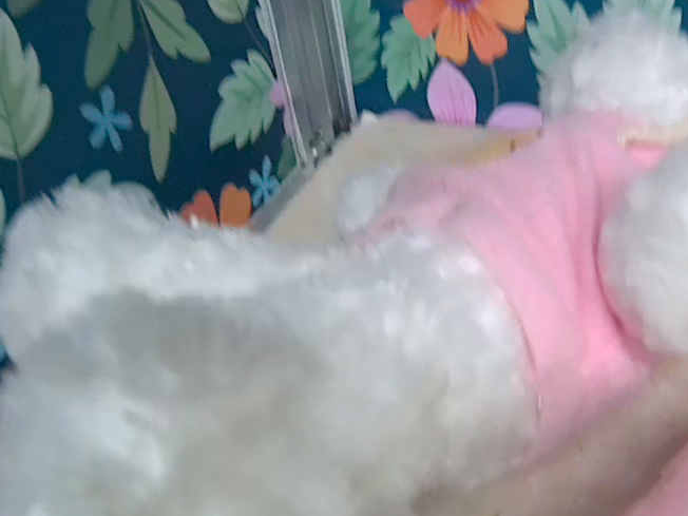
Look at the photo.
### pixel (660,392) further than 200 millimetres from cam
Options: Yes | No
Yes

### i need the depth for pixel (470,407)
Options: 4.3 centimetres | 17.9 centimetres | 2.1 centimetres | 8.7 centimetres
17.9 centimetres

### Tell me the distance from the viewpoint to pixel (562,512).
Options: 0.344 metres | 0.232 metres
0.232 metres

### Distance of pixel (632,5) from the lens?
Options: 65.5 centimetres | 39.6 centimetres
39.6 centimetres

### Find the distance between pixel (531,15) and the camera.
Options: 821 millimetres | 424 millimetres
424 millimetres

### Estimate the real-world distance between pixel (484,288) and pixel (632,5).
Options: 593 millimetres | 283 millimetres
283 millimetres

